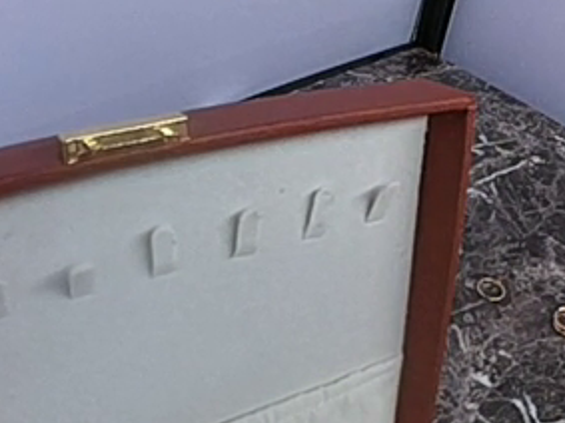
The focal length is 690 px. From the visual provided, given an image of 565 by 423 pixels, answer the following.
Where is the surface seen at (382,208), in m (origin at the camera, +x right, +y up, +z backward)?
(0.034, 0.001, -0.235)

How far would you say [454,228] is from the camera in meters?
0.237

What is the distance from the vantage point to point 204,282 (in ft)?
0.691

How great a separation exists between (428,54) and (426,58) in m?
0.017

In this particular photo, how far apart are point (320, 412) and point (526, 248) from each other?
1.073 feet

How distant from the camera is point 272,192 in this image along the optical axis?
210 millimetres

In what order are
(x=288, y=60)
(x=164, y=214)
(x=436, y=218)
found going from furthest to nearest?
(x=288, y=60) → (x=436, y=218) → (x=164, y=214)

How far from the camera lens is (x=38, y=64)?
48.1 centimetres

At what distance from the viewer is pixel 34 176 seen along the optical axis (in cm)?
15.8

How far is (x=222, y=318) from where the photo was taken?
0.721 ft

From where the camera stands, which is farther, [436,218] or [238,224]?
[436,218]

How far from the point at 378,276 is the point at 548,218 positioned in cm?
37.3

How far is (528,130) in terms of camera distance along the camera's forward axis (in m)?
0.688

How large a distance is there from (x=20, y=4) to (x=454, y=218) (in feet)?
1.146

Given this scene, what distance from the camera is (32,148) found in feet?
0.538

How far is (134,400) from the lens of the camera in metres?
0.214

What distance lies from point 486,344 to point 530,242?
0.434 ft

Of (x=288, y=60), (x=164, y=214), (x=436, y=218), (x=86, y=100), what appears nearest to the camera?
(x=164, y=214)

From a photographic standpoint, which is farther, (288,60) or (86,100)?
(288,60)

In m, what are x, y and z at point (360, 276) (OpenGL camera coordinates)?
(0.028, -0.023, -0.243)

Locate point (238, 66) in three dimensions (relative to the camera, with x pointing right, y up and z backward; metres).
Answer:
(-0.042, 0.140, -0.652)

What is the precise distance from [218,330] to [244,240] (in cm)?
3.2

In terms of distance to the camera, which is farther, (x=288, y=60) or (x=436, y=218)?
(x=288, y=60)
